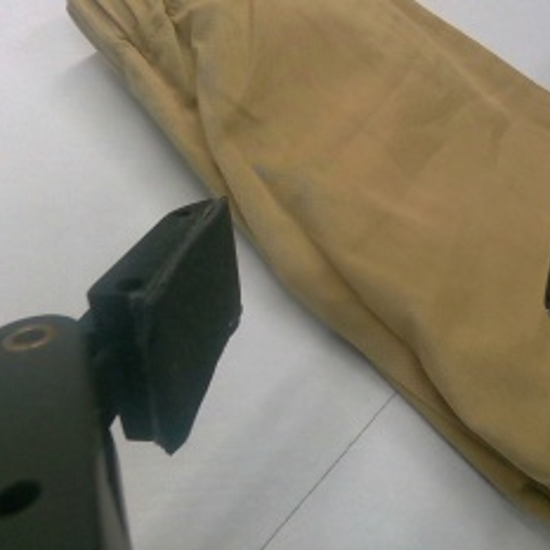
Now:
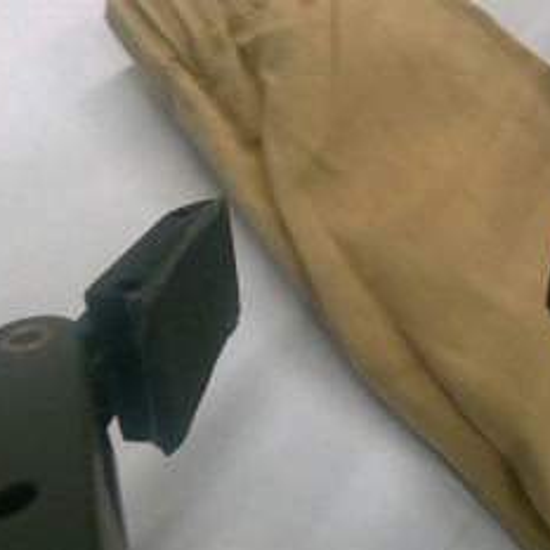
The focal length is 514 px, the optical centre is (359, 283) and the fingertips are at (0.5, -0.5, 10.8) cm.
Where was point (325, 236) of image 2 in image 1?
[249, 171]
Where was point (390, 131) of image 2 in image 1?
[301, 81]
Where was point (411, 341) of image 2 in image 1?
[324, 250]
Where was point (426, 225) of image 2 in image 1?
[333, 157]
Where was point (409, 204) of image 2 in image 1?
[319, 140]
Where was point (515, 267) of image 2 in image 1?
[417, 192]
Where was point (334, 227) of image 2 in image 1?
[256, 163]
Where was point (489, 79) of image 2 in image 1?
[392, 38]
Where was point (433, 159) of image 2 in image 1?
[339, 104]
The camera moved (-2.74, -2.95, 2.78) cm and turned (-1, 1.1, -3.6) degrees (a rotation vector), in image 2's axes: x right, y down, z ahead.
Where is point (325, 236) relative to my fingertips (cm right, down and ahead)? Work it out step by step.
In image 1: (249, 171)
Lens distortion: small
Without the rotation = (249, 171) rotated by (1, -1.1, 3.6) degrees = (246, 154)
Parallax in y = 154 - 236 = -82 px
Pixels from centre = 154 - 283 = -129 px
Depth = (focal length * move down - pixels from centre * move ahead) / parallax = (514 * (-2.95) - (-129) * 2.78) / (-82) = (-1516.3 - (-358.62)) / (-82) = -1157.68 / (-82) = 14.1 cm
Right of the camera = (x - centre x) * depth / focal length = (325 - 359) * 14.1 / 514 = -0.9 cm
Down from the camera = (y - centre y) * depth / focal length = (236 - 283) * 14.1 / 514 = -1.3 cm
From the fingertips = (right, down, depth) - fingertips = (-0.9, -1.3, 14.1) - (0.5, -0.5, 10.8) = (-1.4, -0.8, 3.3) cm
Would the fingertips close on that exact spot? no
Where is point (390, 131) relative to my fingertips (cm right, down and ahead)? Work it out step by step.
In image 1: (301, 81)
Lens distortion: small
Without the rotation = (301, 81) rotated by (1, -1.1, 3.6) degrees = (304, 67)
Parallax in x = 304 - 390 = -86 px
Pixels from centre = 304 - 359 = -55 px
Depth = (focal length * move right - pixels from centre * move ahead) / parallax = (514 * (-2.74) - (-55) * 2.78) / (-86) = (-1408.36 - (-152.9)) / (-86) = -1255.46 / (-86) = 14.6 cm
Right of the camera = (x - centre x) * depth / focal length = (390 - 359) * 14.6 / 514 = 0.9 cm
Down from the camera = (y - centre y) * depth / focal length = (131 - 283) * 14.6 / 514 = -4.3 cm
From the fingertips = (right, down, depth) - fingertips = (0.9, -4.3, 14.6) - (0.5, -0.5, 10.8) = (0.4, -3.8, 3.8) cm
Would the fingertips close on that exact spot? no
